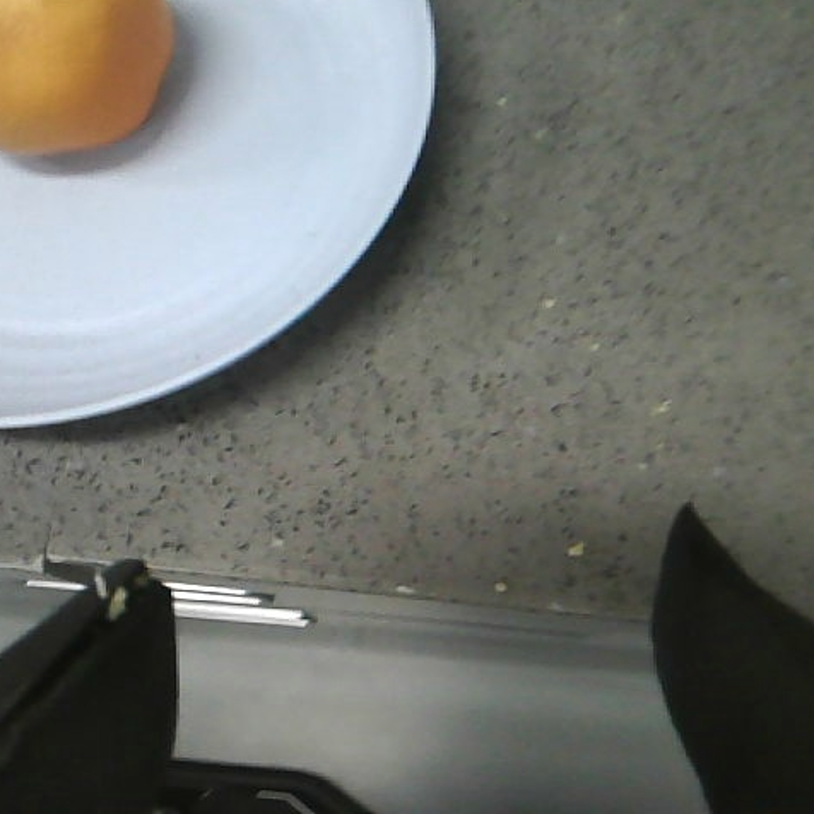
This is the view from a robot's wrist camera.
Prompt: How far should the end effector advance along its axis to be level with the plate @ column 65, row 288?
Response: 14.9 cm

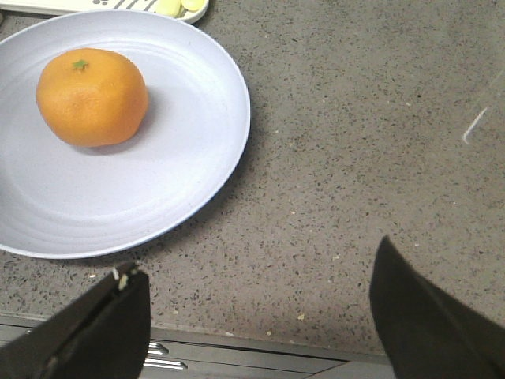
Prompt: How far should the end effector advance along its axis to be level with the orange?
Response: 16.3 cm

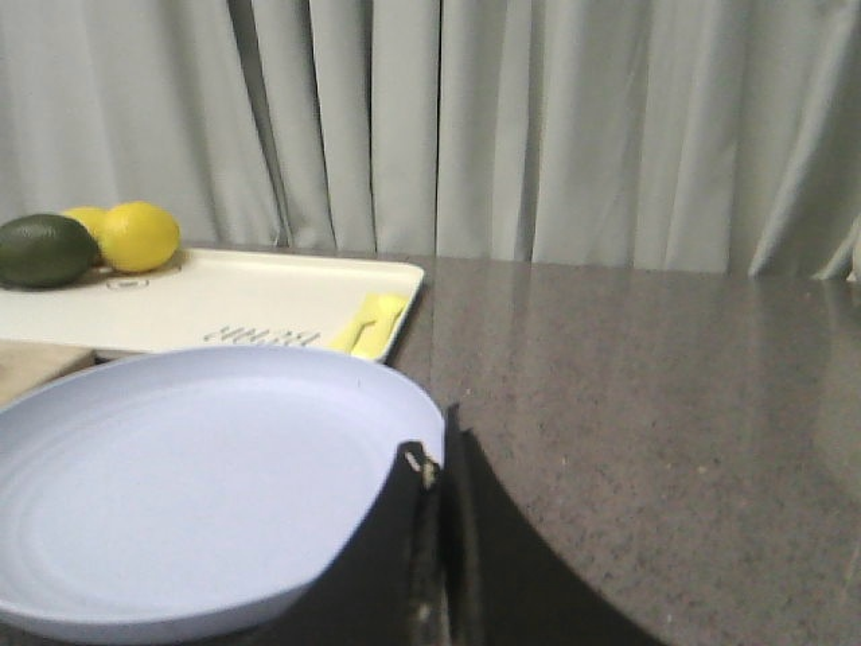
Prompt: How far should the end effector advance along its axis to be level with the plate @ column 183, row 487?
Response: 17.7 cm

